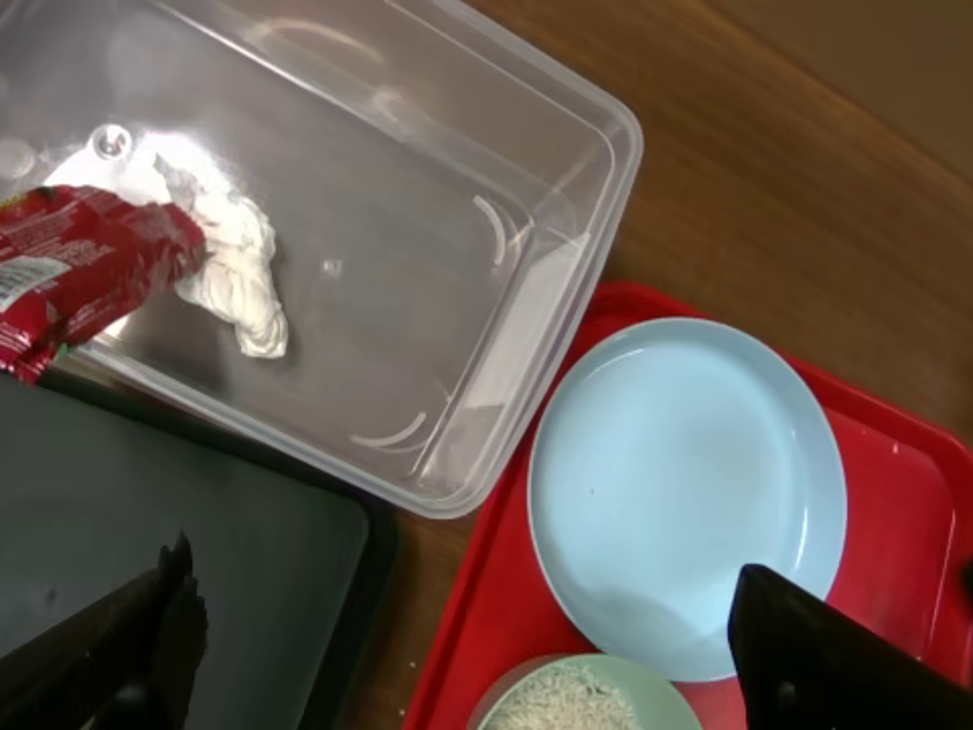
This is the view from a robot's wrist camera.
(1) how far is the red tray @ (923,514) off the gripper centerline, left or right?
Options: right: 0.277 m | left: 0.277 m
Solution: right: 0.277 m
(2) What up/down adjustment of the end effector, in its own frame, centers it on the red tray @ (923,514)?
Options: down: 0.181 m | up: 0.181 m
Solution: down: 0.181 m
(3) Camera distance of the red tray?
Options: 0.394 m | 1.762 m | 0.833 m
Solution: 0.394 m
